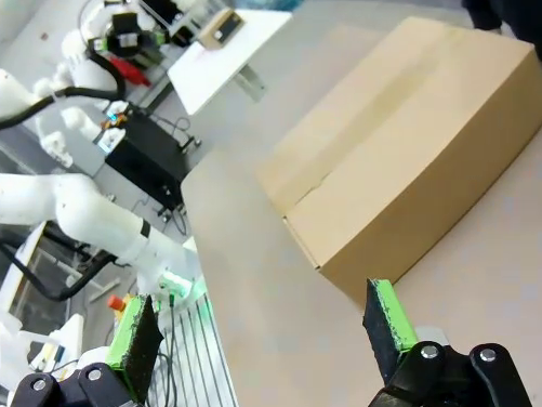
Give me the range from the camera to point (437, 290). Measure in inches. about 16.3 in
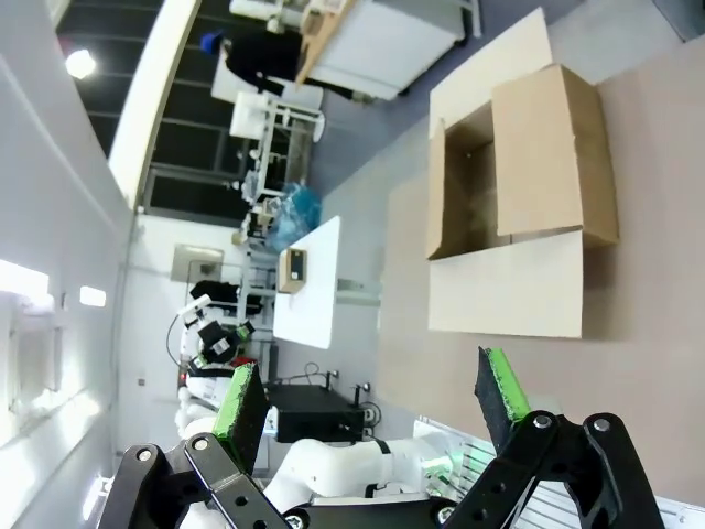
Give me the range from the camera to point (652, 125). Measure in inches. about 16.9 in
